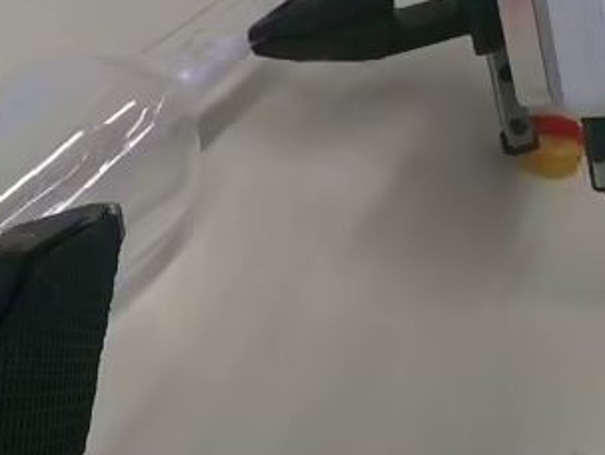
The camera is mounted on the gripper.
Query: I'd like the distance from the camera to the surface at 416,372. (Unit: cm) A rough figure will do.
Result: 25 centimeters
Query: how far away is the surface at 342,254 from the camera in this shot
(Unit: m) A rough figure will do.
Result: 0.28 meters
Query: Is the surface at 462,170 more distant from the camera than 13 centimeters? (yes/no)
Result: Yes
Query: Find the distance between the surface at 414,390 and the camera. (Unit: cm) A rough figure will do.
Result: 24 centimeters
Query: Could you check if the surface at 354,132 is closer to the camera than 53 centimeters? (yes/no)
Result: Yes
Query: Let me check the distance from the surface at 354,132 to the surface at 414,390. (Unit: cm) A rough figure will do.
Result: 12 centimeters
